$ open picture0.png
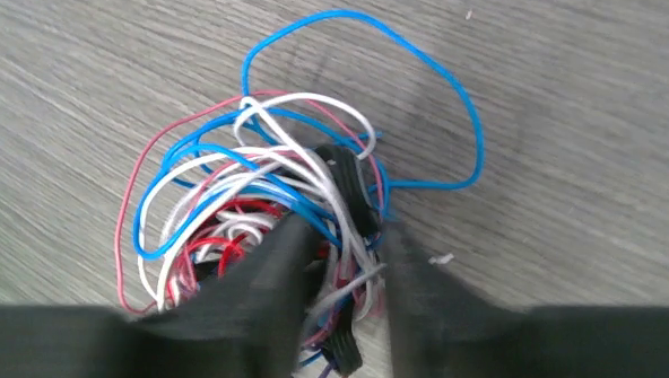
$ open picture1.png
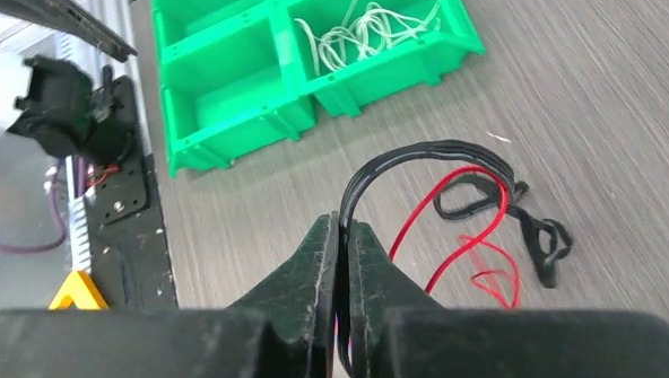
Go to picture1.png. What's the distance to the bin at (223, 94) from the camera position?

That's 59.7 cm.

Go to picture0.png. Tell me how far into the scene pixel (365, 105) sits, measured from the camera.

That's 17.1 cm.

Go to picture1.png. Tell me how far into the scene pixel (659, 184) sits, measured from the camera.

Estimated at 40.7 cm.

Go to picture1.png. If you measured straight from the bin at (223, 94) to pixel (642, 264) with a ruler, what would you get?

About 47.4 cm.

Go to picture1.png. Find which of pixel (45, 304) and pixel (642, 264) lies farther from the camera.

Probably pixel (45, 304).

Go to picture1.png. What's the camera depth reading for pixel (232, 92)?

Approximately 59.3 cm.

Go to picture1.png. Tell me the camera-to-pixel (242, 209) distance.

The camera is 54.1 cm from pixel (242, 209).

